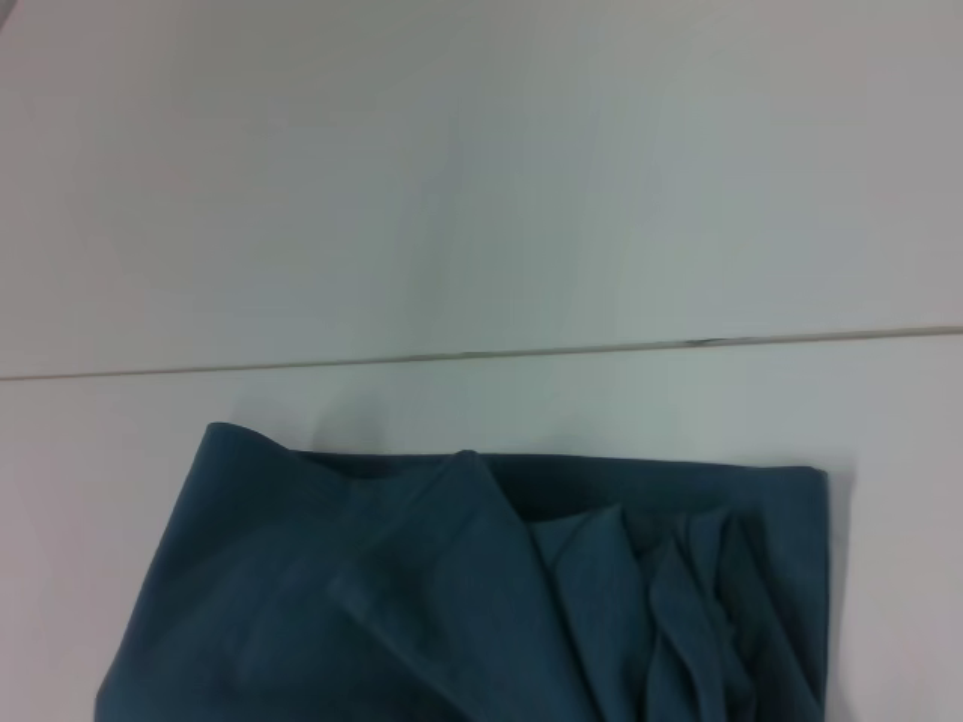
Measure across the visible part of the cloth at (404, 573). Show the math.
Actual size ≈ 25.0 cm
Opposite edges: (148, 573), (826, 573)
Apparent size = 826 - 148 = 678 px
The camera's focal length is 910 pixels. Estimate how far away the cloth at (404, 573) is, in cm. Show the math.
Distance = focal length × actual size / apparent size = 910 × 25.0 / 678 = 33.6 cm
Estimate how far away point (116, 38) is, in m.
0.765
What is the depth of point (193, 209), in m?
0.594
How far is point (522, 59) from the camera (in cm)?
52.9
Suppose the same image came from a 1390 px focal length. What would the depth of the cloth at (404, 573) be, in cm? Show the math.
Distance = focal length × actual size / apparent size = 1390 × 25.0 / 678 = 51.3 cm
